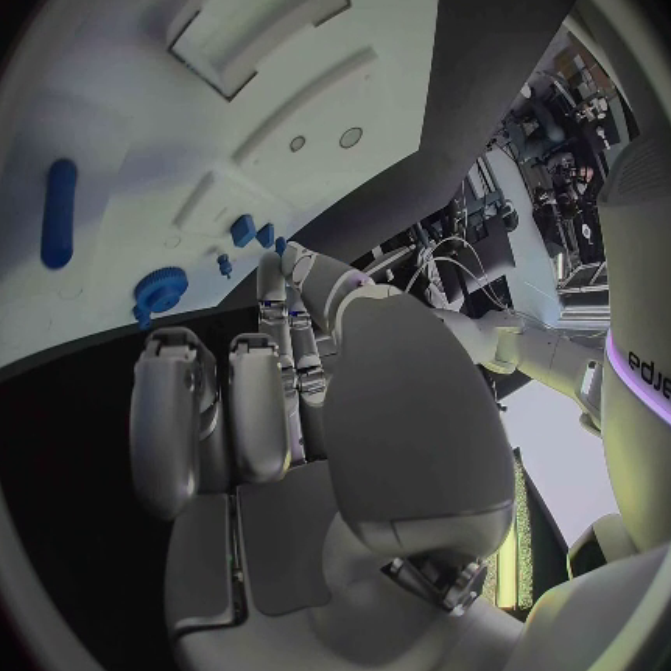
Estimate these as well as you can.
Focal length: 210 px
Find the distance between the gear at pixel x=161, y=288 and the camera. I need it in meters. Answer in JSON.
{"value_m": 0.173}

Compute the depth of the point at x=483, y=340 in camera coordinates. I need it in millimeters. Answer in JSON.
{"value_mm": 373}

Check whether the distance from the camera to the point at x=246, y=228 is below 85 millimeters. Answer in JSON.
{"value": false}

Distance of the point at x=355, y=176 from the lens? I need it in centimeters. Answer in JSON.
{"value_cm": 21.9}

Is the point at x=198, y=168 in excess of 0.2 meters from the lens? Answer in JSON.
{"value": false}

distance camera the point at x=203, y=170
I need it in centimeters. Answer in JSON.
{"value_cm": 11.0}

